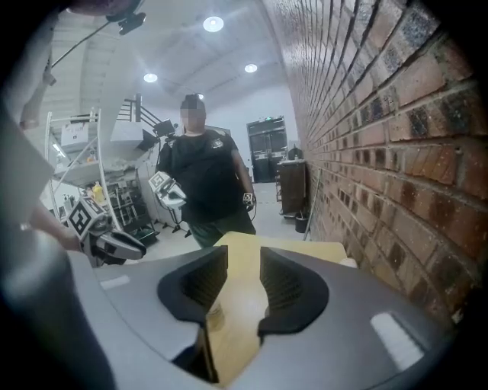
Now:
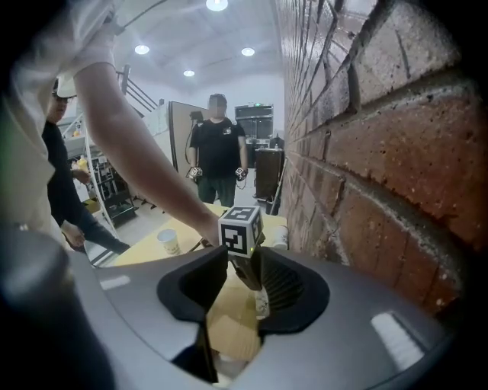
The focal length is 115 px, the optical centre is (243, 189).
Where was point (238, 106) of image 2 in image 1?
[249, 123]
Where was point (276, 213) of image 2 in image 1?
[308, 230]
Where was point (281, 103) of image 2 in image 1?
[291, 113]
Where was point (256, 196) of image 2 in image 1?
[283, 212]
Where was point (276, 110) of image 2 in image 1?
[287, 122]
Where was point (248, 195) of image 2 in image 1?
[273, 212]
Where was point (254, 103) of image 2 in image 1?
[264, 117]
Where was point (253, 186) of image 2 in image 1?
[276, 201]
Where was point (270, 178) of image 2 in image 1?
[296, 192]
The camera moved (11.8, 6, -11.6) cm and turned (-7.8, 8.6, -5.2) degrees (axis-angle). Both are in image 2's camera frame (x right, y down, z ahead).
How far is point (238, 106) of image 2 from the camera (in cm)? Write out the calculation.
Match in image 1: (249, 123)
Lens distortion: too large to triangulate
Estimated depth ≈ 464.2 cm
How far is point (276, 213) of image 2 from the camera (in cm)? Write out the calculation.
Match in image 1: (308, 230)
Lens distortion: too large to triangulate
Estimated depth ≈ 192.0 cm
